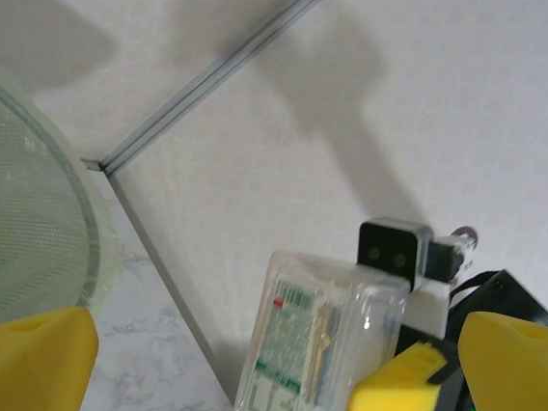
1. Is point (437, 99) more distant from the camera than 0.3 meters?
yes
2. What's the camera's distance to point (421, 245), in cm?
About 22.0 centimeters from the camera.
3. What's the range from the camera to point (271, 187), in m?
It's about 0.782 meters away.
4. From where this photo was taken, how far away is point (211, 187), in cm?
It's roughly 82.6 centimeters from the lens.
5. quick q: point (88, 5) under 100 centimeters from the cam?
yes
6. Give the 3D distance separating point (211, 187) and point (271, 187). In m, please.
The distance is about 0.138 meters.
